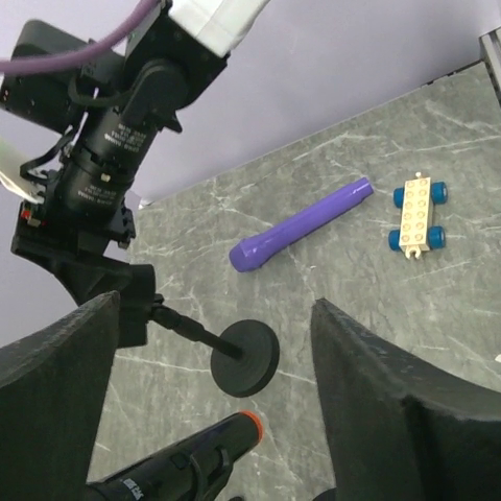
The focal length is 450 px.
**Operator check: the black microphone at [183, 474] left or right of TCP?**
Easy: left.

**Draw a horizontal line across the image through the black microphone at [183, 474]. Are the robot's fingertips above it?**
Yes.

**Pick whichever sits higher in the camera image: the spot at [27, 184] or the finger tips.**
The spot at [27, 184] is higher in the camera image.

